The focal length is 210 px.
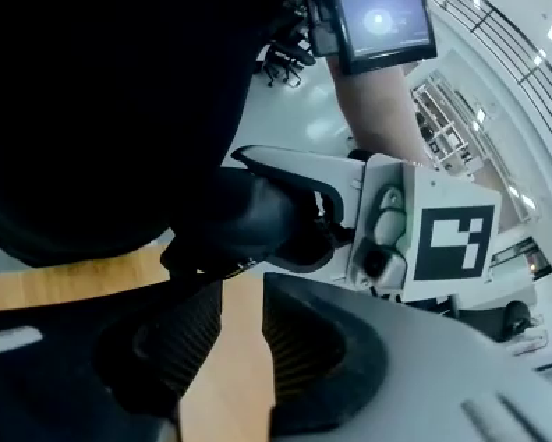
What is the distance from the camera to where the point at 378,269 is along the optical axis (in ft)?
0.441

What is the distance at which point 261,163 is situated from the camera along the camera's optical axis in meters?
0.137

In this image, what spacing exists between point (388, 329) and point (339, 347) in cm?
1.7

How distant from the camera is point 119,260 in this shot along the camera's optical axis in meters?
0.341

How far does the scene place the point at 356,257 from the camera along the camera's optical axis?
14.9 cm

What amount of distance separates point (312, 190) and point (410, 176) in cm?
6.2

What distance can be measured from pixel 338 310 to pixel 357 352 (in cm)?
1.9

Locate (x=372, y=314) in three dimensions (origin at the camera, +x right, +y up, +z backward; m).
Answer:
(0.035, -0.034, -0.074)

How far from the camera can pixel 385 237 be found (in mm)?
134

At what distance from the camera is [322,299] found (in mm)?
85

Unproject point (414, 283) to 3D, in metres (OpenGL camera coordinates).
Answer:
(0.087, -0.042, -0.127)

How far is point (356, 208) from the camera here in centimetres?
14.3

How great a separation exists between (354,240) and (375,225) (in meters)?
0.019

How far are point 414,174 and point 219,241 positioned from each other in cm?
11.9

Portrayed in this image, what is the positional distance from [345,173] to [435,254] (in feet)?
0.251

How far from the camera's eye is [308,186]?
0.140m

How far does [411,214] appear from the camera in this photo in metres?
0.119

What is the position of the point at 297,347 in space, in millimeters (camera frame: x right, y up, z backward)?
(10, -55, -89)
